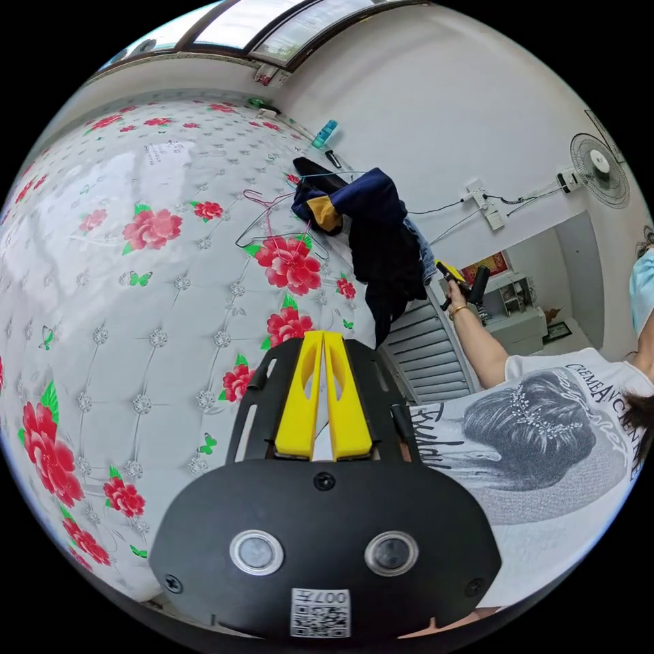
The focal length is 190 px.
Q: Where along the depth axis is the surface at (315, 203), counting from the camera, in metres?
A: Around 0.487 m.
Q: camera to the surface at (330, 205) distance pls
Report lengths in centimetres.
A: Around 48.8 cm.
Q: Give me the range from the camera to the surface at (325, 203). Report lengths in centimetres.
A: Around 49.1 cm.
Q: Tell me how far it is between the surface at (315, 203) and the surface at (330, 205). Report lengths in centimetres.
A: Around 4.2 cm.
